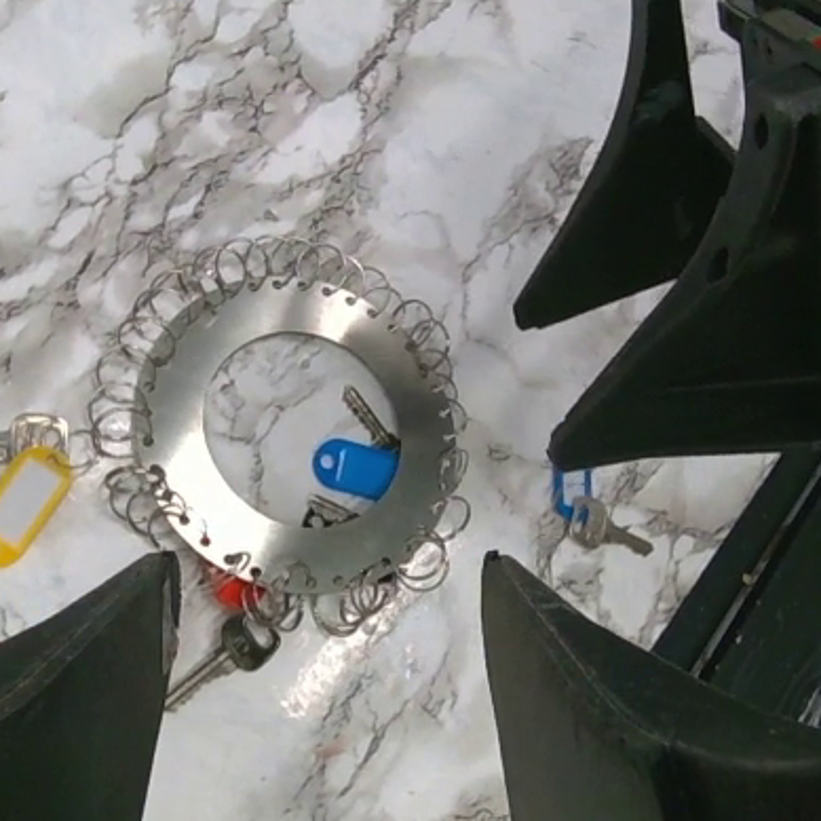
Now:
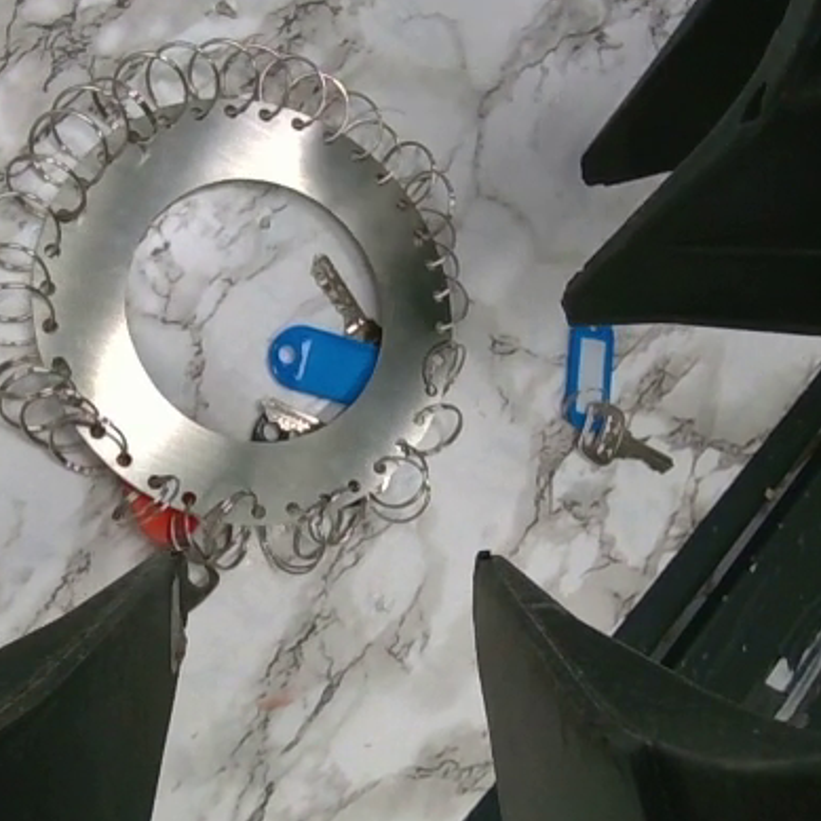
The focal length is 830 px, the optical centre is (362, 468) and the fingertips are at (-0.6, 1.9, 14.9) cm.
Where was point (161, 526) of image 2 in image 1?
[234, 595]
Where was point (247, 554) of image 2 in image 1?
[303, 618]
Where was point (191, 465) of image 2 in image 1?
[256, 546]
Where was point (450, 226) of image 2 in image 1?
[448, 361]
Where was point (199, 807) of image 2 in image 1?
out of view
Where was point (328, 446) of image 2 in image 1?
[363, 530]
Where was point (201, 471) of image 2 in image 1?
[264, 551]
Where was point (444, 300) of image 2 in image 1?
[448, 416]
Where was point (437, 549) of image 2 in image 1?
[459, 620]
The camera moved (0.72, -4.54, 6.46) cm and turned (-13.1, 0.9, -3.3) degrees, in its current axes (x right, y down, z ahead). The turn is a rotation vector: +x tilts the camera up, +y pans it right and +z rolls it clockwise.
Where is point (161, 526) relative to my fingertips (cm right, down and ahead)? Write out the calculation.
In image 1: (234, 595)
Lens distortion: small
Corrected for the turn = (234, 595) rotated by (13.1, -0.9, 3.3) degrees = (220, 396)
Disparity in y = 396 − 526 = -130 px
Pixels from centre = 396 − 468 = -72 px
Depth = (focal length × move down − pixels from centre × move ahead) ÷ disparity = (830 × (-4.54) − (-72) × 6.46) ÷ (-130) = (-3768.2 − (-465.12)) ÷ (-130) = -3303.08 ÷ (-130) = 25.4 cm
Right of the camera = (x − centre x) × depth ÷ focal length = (161 − 362) × 25.4 ÷ 830 = -6.2 cm
Down from the camera = (y − centre y) × depth ÷ focal length = (526 − 468) × 25.4 ÷ 830 = 1.8 cm
Offset = (right, down, depth) − fingertips = (-6.2, 1.8, 25.4) − (-0.6, 1.9, 14.9) = (-5.6, -0.1, 10.5) cm
Between the fingers? no
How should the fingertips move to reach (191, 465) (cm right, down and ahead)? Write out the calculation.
In image 1: (256, 546)
Lens distortion: small
Corrected for the turn = (256, 546) rotated by (13.1, -0.9, 3.3) degrees = (243, 349)
Disparity in y = 349 − 465 = -116 px
Pixels from centre = 349 − 468 = -119 px
Depth = (focal length × move down − pixels from centre × move ahead) ÷ disparity = (830 × (-4.54) − (-119) × 6.46) ÷ (-116) = (-3768.2 − (-768.74)) ÷ (-116) = -2999.46 ÷ (-116) = 25.9 cm
Right of the camera = (x − centre x) × depth ÷ focal length = (191 − 362) × 25.9 ÷ 830 = -5.3 cm
Down from the camera = (y − centre y) × depth ÷ focal length = (465 − 468) × 25.9 ÷ 830 = -0.1 cm
Offset = (right, down, depth) − fingertips = (-5.3, -0.1, 25.9) − (-0.6, 1.9, 14.9) = (-4.7, -2.0, 11.0) cm
Between the fingers? no
